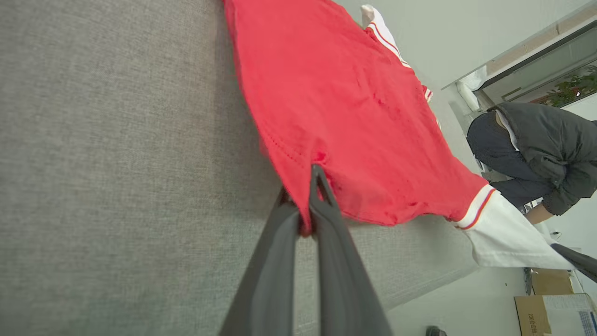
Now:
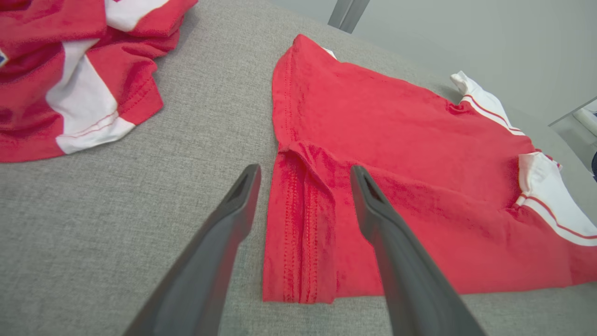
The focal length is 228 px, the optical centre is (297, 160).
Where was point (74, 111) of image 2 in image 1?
out of view
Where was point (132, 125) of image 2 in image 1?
out of view
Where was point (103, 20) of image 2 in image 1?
out of view
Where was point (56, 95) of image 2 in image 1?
out of view
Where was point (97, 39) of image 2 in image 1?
out of view
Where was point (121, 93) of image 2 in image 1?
out of view
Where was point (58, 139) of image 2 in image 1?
out of view
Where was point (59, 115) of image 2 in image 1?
out of view
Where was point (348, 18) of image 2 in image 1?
out of view
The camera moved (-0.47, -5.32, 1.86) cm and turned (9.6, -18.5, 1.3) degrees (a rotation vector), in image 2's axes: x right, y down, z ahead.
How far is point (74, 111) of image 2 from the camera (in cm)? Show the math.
In image 1: out of view, so can't triangulate
Depth ≈ 13.4 cm
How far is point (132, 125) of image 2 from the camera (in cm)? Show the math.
In image 1: out of view, so can't triangulate
Depth ≈ 14.6 cm
